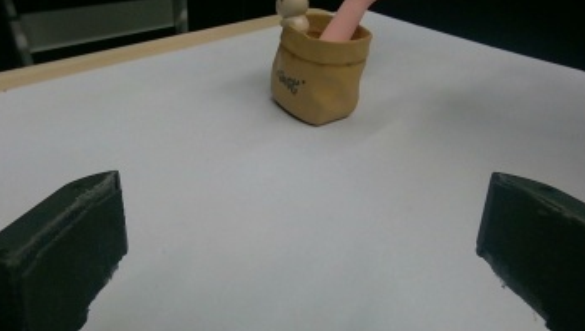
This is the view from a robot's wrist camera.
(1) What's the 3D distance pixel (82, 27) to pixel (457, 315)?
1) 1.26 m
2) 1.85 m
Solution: 2)
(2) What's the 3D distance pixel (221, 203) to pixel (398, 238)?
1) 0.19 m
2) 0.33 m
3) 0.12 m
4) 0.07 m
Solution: 3)
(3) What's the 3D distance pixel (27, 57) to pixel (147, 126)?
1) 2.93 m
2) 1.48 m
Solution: 2)
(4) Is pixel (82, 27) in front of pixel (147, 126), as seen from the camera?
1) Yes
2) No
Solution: 2)
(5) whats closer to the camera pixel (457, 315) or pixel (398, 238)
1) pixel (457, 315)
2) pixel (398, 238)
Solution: 1)
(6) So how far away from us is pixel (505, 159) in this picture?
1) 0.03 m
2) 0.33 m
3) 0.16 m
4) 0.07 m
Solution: 2)
